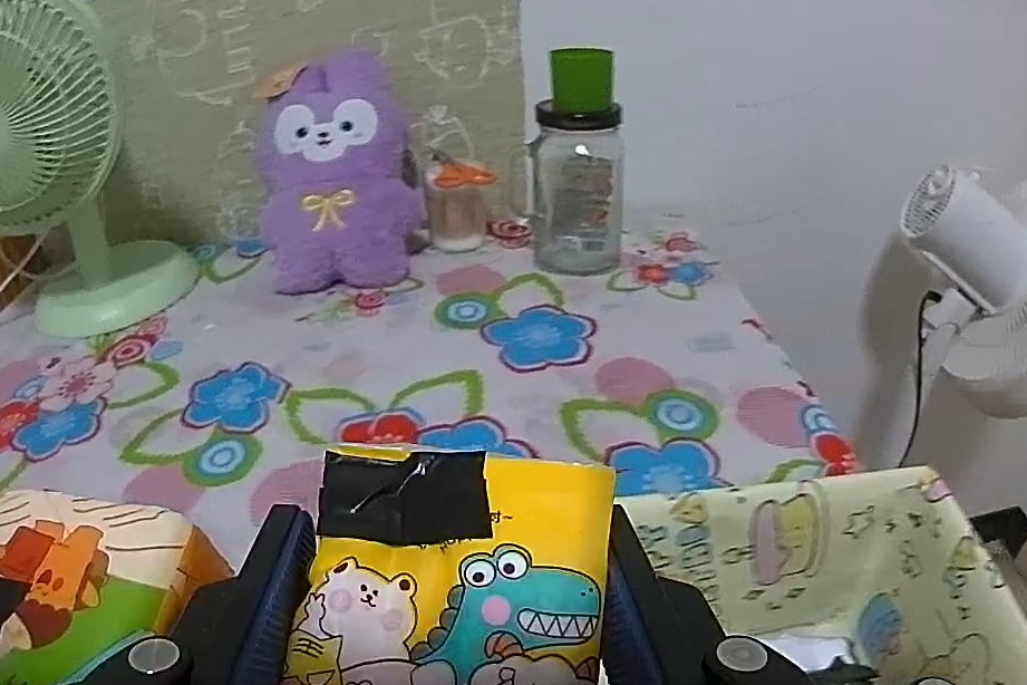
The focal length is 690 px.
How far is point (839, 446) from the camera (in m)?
0.37
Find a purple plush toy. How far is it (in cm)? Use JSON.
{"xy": [342, 211], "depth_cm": 56.0}
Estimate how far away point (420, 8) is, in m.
0.60
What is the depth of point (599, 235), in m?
0.56
